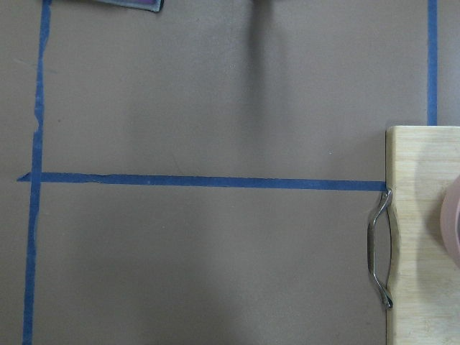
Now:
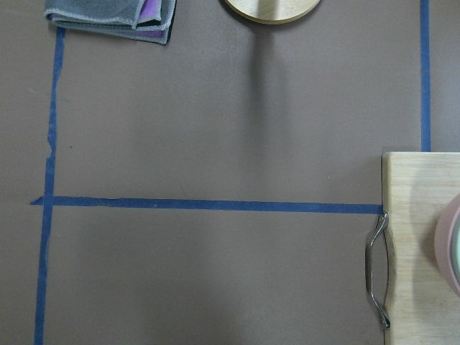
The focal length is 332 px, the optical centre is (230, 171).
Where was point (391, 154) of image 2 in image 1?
[396, 127]
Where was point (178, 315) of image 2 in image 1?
[173, 295]
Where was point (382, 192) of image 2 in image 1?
[385, 168]
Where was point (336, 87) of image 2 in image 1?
[338, 58]
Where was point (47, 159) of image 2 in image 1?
[34, 133]
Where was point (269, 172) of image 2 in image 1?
[268, 148]
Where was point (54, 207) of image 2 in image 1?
[42, 183]
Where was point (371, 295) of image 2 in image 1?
[373, 274]
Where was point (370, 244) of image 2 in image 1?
[373, 221]
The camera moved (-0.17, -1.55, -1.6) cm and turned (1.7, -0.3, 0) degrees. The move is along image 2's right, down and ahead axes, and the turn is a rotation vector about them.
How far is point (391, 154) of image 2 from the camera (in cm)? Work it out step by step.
In image 1: (396, 127)
Lens distortion: small
With the camera's turn undone = (396, 127) rotated by (-1.7, 0.3, 0) degrees = (398, 137)
Parallax in y = 137 − 154 = -17 px
Pixels from centre = 137 − 171 = -34 px
Depth = (focal length × move down − pixels from centre × move ahead) ÷ parallax = (332 × (-1.55) − (-34) × (-1.6)) ÷ (-17) = (-514.6 − 54.4) ÷ (-17) = -569 ÷ (-17) = 33.5 cm
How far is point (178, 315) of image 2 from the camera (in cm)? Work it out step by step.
In image 1: (173, 295)
Lens distortion: small
With the camera's turn undone = (173, 295) rotated by (-1.7, 0.3, 0) degrees = (174, 306)
Parallax in y = 306 − 315 = -9 px, too small to triangulate
Depth by eye ≈ 34.3 cm
